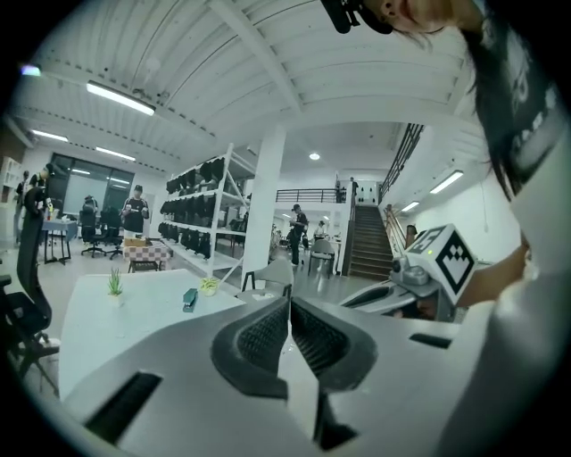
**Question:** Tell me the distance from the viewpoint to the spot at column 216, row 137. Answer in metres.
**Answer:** Maybe 2.38 metres.

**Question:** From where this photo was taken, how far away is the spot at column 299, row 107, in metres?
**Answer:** About 1.42 metres from the camera.

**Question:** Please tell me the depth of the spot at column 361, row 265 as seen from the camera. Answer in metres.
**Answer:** 3.08 metres or so.

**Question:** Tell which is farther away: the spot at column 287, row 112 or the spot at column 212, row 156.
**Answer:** It's the spot at column 212, row 156.

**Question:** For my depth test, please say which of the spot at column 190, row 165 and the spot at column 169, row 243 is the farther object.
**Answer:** The spot at column 190, row 165, I'd say.

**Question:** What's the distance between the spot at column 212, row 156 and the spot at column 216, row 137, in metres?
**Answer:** Around 0.86 metres, point to point.

